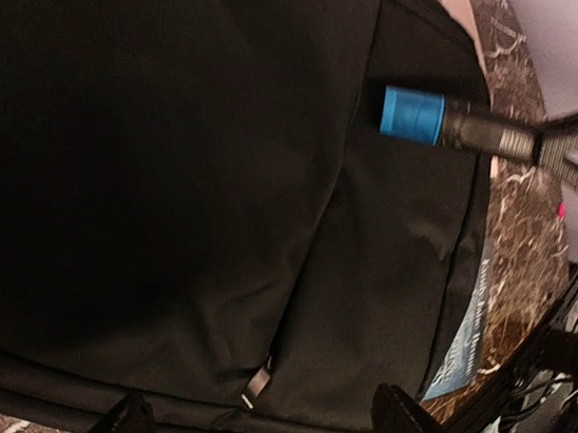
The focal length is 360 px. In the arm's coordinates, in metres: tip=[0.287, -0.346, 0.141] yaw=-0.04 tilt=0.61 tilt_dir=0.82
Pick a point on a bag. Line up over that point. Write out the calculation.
Bag: at (177, 216)
Going straight down, the gripper lands at: (204, 347)
Error right in the image ≈ -0.011 m
Error up in the image ≈ 0.057 m
Image right, in the arm's axes = (cos(yaw), sin(yaw)) = (cos(-0.04), sin(-0.04)) = (0.999, -0.040)
Image up, in the arm's axes = (-sin(yaw), cos(yaw)) = (0.040, 0.999)
Move = error right × image right + error up × image up = -0.011 × (0.999, -0.040) + 0.057 × (0.040, 0.999) = (-0.009, 0.057) m
Target = tip + move = (0.287, -0.346) + (-0.009, 0.057) = (0.278, -0.289) m
Distance to move = √((-0.009)² + 0.057²) = 0.058 m
Lined up already (within 0.02 m)? 0.058 ≥ 0.02, so no
